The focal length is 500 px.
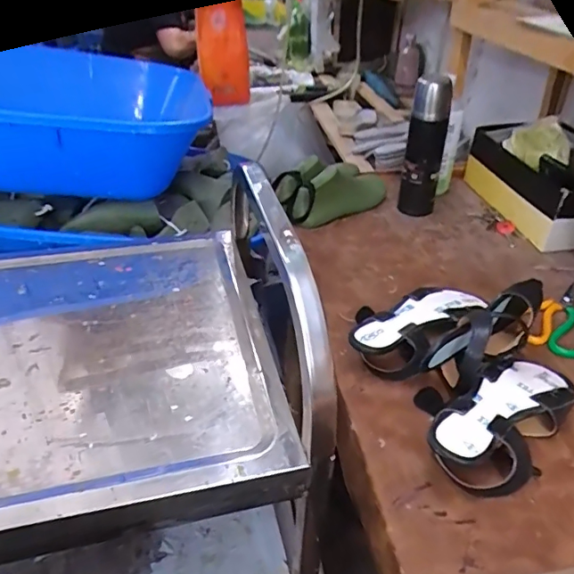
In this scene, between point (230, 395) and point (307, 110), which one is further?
point (307, 110)

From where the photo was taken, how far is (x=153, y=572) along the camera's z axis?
2.131 ft

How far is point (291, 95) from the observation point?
177.9 cm

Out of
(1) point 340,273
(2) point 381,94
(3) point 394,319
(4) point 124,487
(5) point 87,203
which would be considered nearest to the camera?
(4) point 124,487

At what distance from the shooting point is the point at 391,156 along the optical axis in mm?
1218

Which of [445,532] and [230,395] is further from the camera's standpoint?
[230,395]

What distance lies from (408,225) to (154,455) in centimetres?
63.8

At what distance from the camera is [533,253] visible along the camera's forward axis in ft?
2.827

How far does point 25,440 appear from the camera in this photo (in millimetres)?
485

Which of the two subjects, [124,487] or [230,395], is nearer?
[124,487]

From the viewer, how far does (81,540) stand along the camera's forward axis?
443mm

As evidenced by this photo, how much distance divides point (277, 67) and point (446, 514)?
2.079 metres

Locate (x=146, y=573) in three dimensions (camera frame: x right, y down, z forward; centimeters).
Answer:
(-18.1, 37.0, 64.8)

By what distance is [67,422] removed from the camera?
1.650ft

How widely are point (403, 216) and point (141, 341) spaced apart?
57.5cm

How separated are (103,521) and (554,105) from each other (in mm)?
1167

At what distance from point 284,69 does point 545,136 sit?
1485mm

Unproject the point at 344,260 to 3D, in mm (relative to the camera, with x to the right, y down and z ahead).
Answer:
(97, -44, 849)

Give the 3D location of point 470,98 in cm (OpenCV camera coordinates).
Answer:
(54.3, -55.9, 148.9)

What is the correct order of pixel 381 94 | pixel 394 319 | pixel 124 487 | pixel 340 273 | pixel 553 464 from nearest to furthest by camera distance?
1. pixel 124 487
2. pixel 553 464
3. pixel 394 319
4. pixel 340 273
5. pixel 381 94

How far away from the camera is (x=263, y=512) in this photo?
0.706m

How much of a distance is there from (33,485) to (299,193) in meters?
0.621

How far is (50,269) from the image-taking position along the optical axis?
2.385 ft
